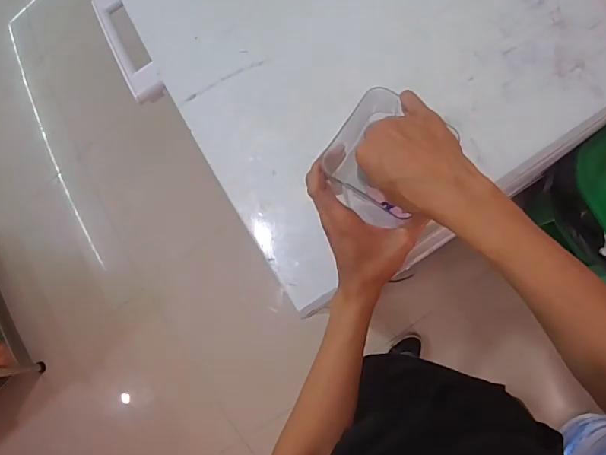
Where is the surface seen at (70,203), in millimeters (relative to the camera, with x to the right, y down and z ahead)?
(-884, -98, 1624)

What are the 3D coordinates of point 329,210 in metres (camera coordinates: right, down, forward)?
(0.025, -0.016, 0.442)

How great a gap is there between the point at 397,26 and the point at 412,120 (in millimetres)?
324

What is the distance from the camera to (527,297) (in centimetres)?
31.7

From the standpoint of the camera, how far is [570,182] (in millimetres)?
897

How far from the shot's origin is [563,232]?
1.01 m

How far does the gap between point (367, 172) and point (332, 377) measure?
0.20 metres

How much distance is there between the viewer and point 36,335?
5.140ft

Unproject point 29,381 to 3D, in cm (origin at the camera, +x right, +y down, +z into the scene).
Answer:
(-108.6, 57.5, 154.1)

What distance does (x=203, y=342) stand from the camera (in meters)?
1.46

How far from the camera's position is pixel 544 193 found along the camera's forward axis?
39.39 inches

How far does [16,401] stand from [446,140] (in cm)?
184.8

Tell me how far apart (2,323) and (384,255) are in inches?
66.94

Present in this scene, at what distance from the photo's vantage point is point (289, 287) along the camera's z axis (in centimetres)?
59.5

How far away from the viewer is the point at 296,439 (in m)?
0.43

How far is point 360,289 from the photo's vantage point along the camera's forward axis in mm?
465
